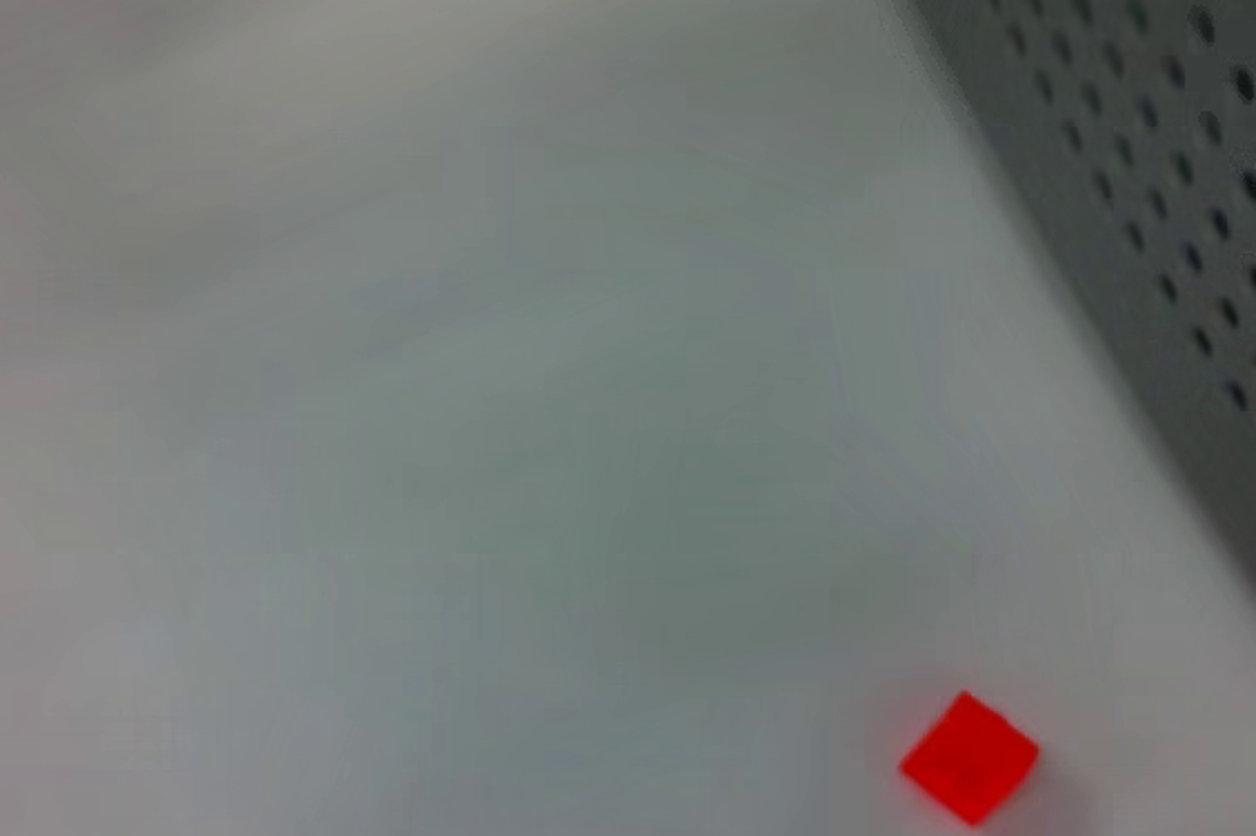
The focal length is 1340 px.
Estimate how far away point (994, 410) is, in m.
0.26
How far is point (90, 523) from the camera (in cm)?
26.1
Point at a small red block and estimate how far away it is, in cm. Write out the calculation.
Pixel: (972, 761)
Endpoints: (938, 802), (1003, 720)
Apparent span = sqrt((1003 - 938)^2 + (802 - 720)^2) = 105 px
Physical span ≈ 1.8 cm
Depth = focal length * physical span / apparent span = 1340 * 1.8 / 105 = 23.0 cm
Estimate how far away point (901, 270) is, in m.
0.27
